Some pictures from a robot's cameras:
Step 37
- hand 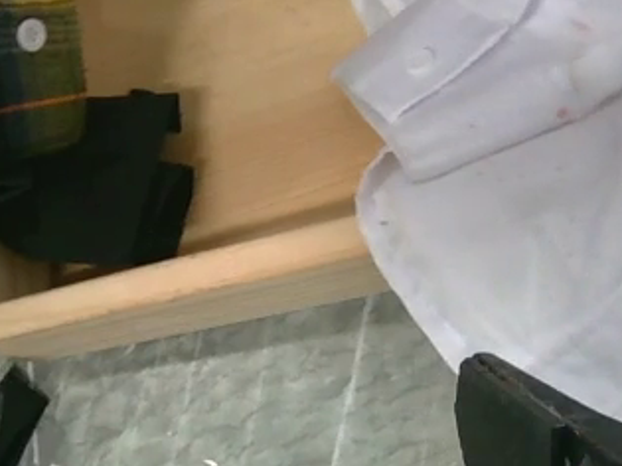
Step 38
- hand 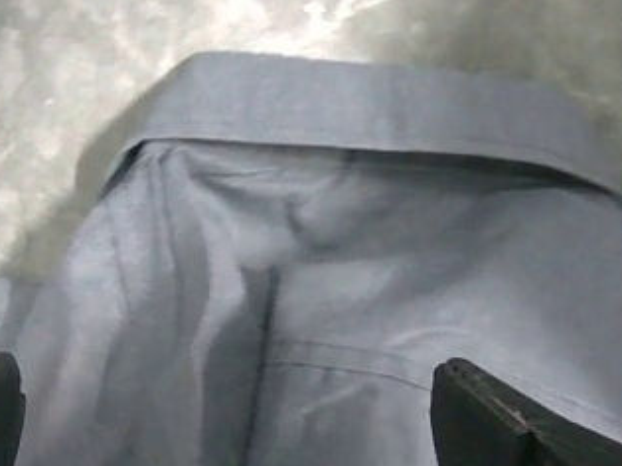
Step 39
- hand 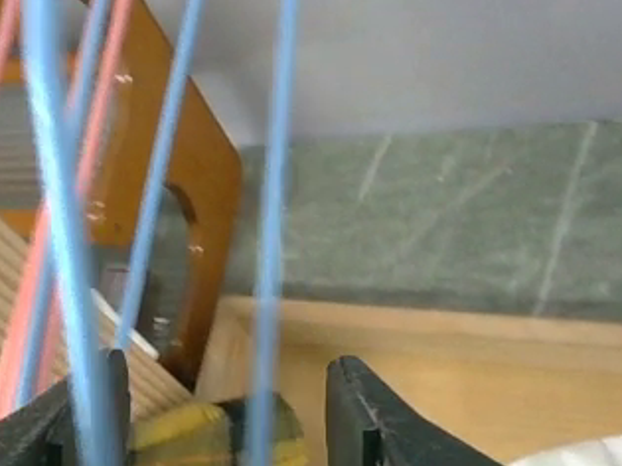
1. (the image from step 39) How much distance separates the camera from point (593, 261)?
21.0 in
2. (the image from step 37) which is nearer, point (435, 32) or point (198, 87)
point (435, 32)
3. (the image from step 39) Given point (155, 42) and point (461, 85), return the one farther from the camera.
point (461, 85)
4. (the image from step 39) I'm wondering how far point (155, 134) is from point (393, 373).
8.8 in
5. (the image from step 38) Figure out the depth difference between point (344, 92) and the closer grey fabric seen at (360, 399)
2.1 in
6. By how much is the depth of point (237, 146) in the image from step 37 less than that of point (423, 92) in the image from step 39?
9.2 in
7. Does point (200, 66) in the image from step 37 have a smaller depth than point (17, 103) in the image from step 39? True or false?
true
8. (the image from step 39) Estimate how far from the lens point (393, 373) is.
20.6 in
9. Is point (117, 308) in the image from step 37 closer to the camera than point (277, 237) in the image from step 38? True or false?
false
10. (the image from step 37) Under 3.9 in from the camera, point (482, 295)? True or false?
false
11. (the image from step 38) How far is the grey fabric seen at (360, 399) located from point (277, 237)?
3.1 in
